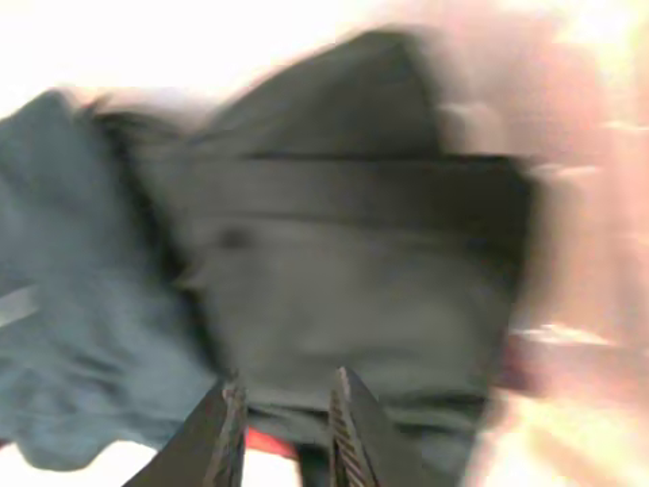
> distance from the spot at pixel column 125, row 346 to the spot at pixel column 169, row 318?
A: 6.5 cm B: 3.0 cm
B
> Give me the range from the camera to the spot at pixel column 125, row 346.
A: 38.5 cm B: 22.7 cm
B
> Does the camera see the spot at pixel column 187, row 452 at a greater distance than the spot at pixel column 169, row 318?
A: No B: Yes
A
> does the spot at pixel column 530, row 71 exceed 40 cm in distance from the camera
A: No B: Yes
A
> Does the spot at pixel column 18, row 356 sit beyond the 14 cm mark from the camera?
A: No B: Yes
B
> Tell me the distance from the camera to the spot at pixel column 194, row 429.
A: 19.7 cm B: 11.3 cm C: 34.3 cm D: 6.5 cm
D
> Please estimate how far the spot at pixel column 194, row 429 lies from the spot at pixel column 530, row 71.
A: 25.5 cm B: 15.6 cm
A
> Give the depth of the spot at pixel column 133, row 413 relative to the camera.
A: 13.8 cm B: 40.8 cm C: 23.7 cm D: 8.0 cm
C
